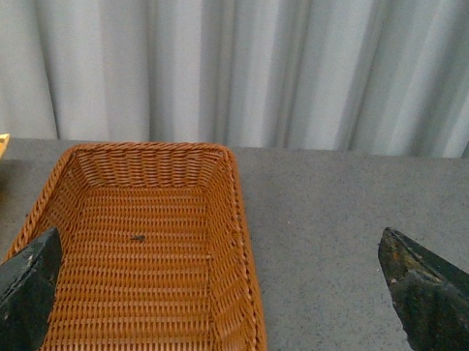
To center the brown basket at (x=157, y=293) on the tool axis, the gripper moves 3.3 cm left and 26.3 cm down.
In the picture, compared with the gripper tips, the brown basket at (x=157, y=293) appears lower.
